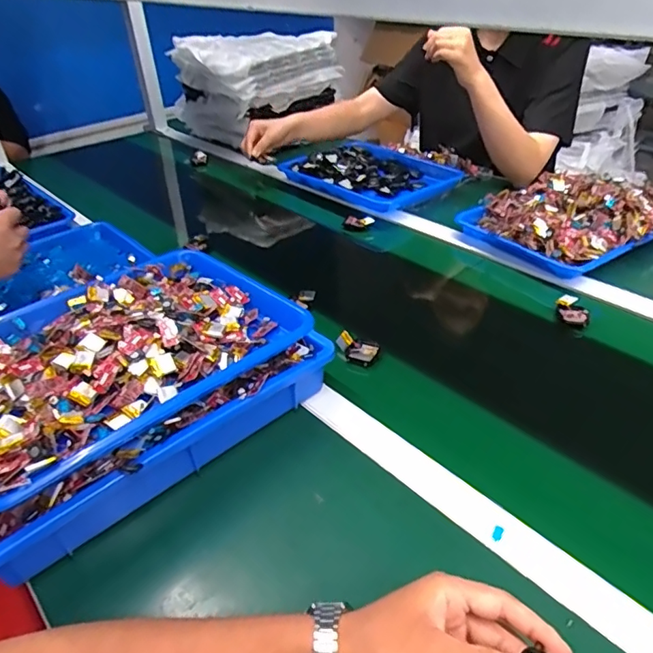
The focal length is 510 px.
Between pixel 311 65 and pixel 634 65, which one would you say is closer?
pixel 311 65

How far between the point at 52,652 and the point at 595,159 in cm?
163.1

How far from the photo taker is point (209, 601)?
1.304ft

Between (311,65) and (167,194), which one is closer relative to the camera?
(311,65)

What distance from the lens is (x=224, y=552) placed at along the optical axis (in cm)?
44.3

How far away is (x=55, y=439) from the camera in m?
0.40

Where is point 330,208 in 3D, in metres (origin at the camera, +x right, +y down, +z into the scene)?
(0.008, -0.261, 1.159)

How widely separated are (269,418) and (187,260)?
0.760 feet

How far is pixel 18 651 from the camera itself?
304 millimetres

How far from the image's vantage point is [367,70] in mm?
2290

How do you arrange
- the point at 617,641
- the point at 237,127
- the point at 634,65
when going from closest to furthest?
1. the point at 617,641
2. the point at 237,127
3. the point at 634,65

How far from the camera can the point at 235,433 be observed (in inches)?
19.64

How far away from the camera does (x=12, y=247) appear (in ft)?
2.21

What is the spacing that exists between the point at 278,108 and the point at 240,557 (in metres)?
1.00

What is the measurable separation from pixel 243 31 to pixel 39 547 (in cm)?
125.2

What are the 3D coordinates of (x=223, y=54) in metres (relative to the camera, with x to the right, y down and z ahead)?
(-0.223, -0.586, 1.144)

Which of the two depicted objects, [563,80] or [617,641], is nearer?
[617,641]

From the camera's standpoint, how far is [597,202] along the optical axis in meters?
0.80

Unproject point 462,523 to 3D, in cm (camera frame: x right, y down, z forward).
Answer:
(11.9, 17.3, 44.1)

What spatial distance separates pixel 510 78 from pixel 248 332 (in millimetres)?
904

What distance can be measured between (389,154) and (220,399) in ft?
2.76

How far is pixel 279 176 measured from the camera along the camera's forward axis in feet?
3.52

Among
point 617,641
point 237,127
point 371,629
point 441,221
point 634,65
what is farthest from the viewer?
point 634,65
